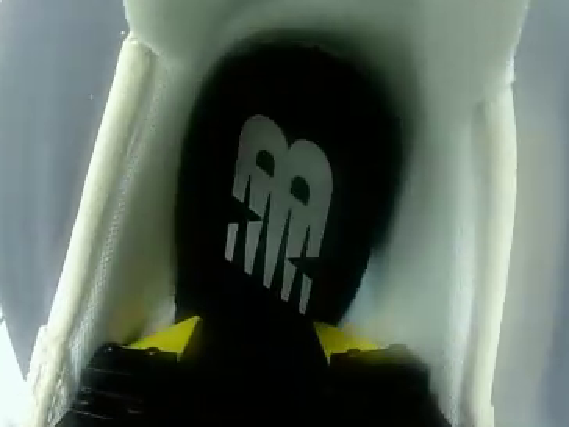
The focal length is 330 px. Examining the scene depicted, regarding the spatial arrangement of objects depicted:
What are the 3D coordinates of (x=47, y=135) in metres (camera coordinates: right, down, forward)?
(-0.118, -0.038, 0.130)

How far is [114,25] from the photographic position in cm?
12.3

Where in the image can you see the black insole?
[279,196]

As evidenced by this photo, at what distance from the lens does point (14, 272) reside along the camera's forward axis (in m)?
0.140

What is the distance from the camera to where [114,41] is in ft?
0.407

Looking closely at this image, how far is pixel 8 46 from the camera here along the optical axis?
0.414 feet

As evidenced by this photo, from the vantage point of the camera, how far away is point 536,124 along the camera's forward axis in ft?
0.397

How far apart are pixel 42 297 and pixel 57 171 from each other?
0.071m

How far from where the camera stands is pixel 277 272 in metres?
0.105

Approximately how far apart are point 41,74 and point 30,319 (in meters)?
0.140

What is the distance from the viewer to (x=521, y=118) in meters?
0.121

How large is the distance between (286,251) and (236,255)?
0.016 meters

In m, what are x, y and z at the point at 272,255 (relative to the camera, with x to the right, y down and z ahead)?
(-0.004, 0.013, 0.104)

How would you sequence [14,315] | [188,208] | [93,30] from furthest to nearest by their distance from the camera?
[14,315] > [93,30] > [188,208]

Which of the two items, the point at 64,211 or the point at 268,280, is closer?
the point at 268,280

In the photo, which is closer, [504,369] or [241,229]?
[241,229]

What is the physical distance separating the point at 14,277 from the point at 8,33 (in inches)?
5.90

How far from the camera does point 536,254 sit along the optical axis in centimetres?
12.8
